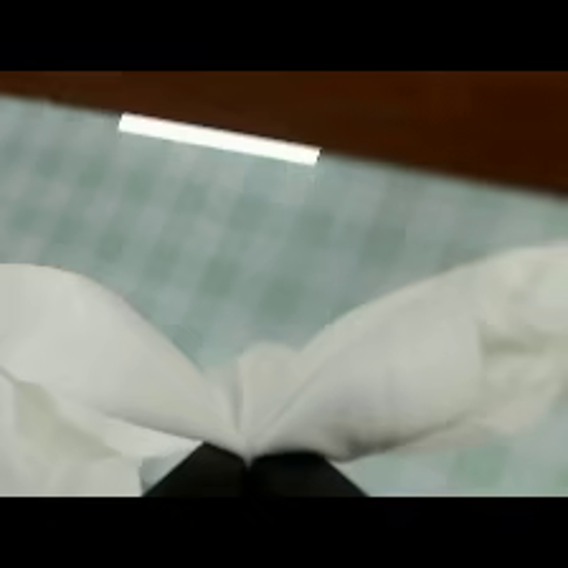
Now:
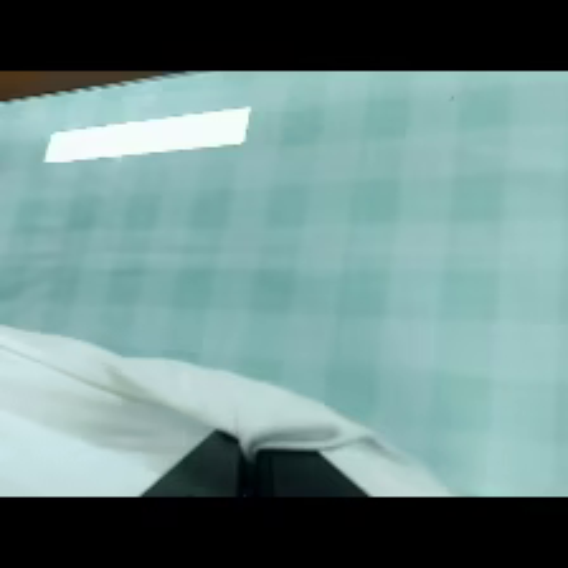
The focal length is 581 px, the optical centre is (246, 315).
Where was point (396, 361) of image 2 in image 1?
out of view
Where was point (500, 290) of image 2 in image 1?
out of view
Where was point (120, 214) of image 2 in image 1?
[281, 269]
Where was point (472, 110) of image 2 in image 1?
out of view
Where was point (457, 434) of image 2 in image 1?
out of view
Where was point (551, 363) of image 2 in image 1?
out of view
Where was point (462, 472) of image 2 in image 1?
out of view
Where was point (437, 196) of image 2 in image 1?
out of view
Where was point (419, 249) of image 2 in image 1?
out of view
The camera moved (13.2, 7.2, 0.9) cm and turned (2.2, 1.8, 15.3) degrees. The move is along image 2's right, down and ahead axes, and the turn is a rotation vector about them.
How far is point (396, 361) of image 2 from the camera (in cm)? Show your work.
Match in image 1: out of view, so can't triangulate
Depth ~ 42.1 cm
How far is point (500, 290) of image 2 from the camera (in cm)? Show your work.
Match in image 1: out of view, so can't triangulate
Depth ~ 40.8 cm
